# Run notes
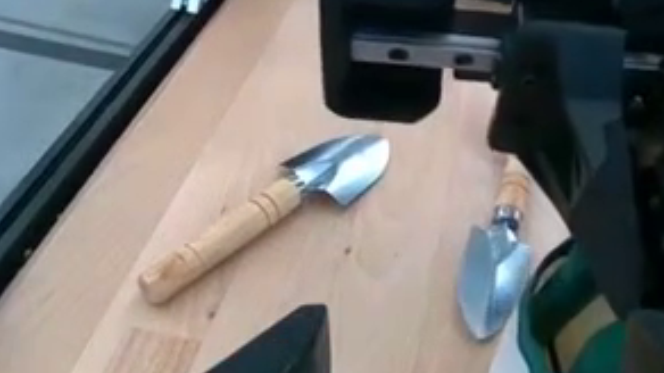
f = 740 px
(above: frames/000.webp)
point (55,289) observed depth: 35.2 cm
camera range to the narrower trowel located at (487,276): 35.9 cm
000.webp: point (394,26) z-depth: 22.7 cm
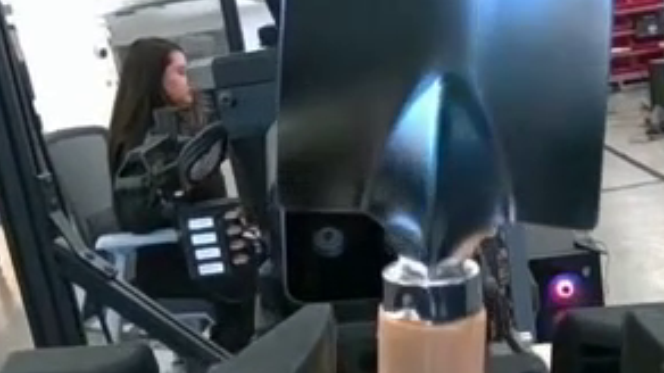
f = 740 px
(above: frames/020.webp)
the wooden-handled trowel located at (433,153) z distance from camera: 11.0 cm
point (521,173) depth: 11.3 cm
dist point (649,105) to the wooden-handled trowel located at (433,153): 624.5 cm
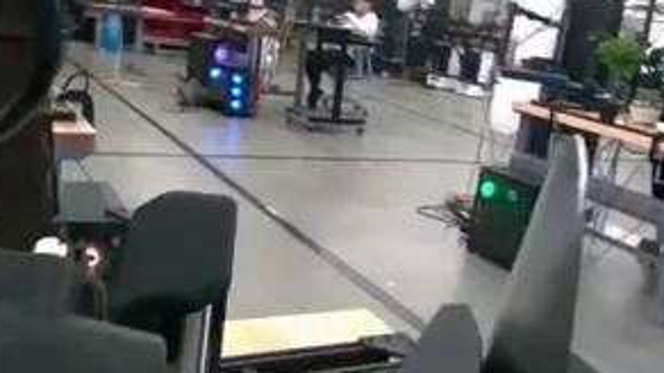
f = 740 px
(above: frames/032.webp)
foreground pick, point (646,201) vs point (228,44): point (646,201)
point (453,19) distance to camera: 588.5 cm
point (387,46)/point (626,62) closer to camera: point (626,62)
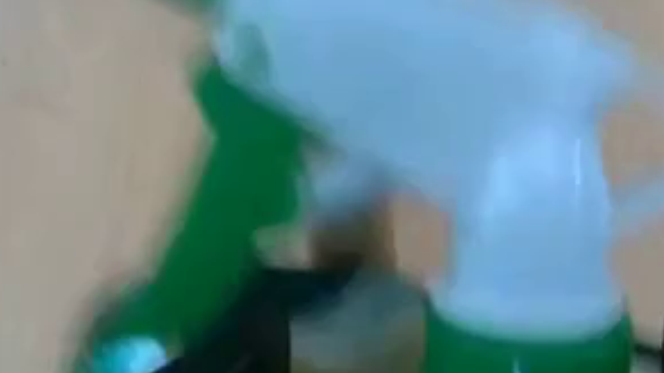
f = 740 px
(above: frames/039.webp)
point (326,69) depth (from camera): 10.7 cm
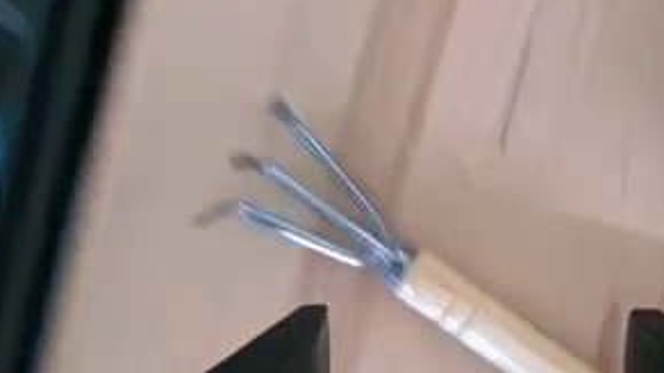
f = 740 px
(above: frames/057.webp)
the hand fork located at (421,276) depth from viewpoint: 22.8 cm
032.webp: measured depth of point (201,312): 18.9 cm
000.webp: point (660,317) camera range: 9.6 cm
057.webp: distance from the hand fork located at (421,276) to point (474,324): 2.2 cm
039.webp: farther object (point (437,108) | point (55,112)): point (55,112)
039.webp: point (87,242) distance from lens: 28.0 cm
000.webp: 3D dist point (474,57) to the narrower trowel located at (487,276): 15.7 cm
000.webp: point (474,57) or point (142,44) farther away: point (142,44)
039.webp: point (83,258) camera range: 27.8 cm
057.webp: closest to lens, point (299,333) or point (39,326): point (299,333)
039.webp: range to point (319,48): 10.7 cm
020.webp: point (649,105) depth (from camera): 577.0 cm
